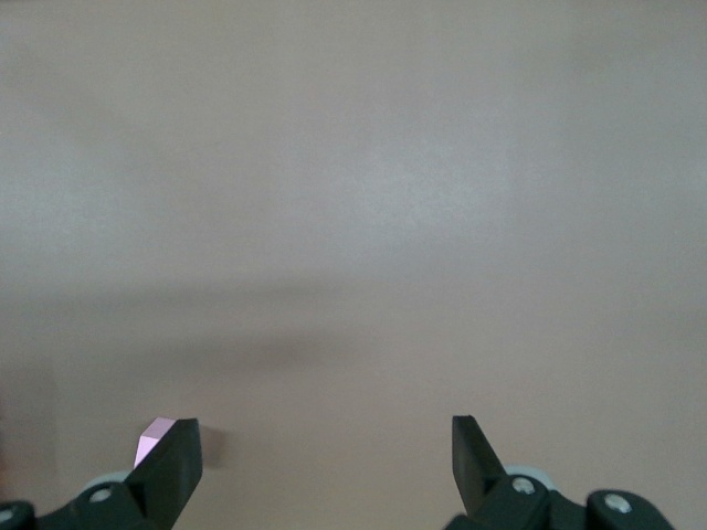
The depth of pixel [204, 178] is 58.9 centimetres.
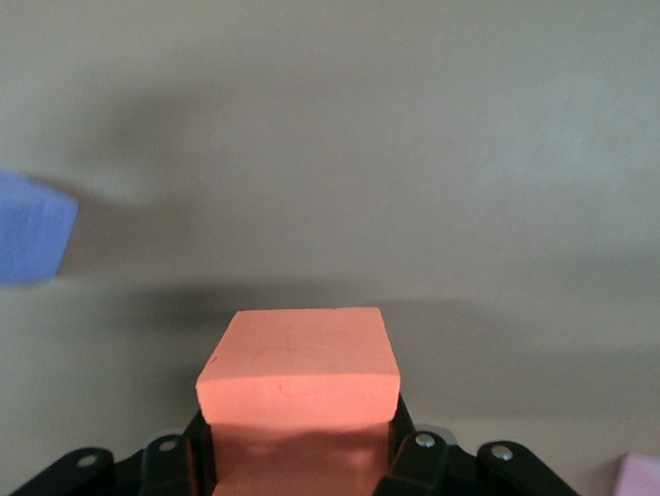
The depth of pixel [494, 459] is 10.2 centimetres.
